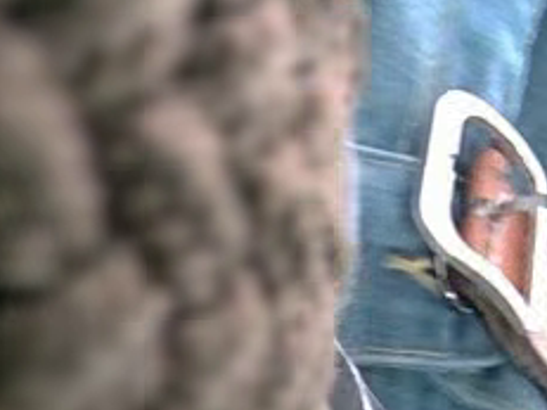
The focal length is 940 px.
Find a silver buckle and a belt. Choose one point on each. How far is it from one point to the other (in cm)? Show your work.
Silver buckle: at (458, 107), depth ≈ 19.4 cm
Belt: at (484, 219), depth ≈ 19.9 cm
Gap in the image plane ≈ 2.4 cm
Depth gap = 19.9 - 19.4 = 0.5 cm
Total distance = √(gap in the image plane² + depth gap²) = √(2.4² + 0.5²) = 2.5 cm
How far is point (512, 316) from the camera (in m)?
0.199
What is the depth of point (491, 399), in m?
0.207
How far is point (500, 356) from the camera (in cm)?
20.5
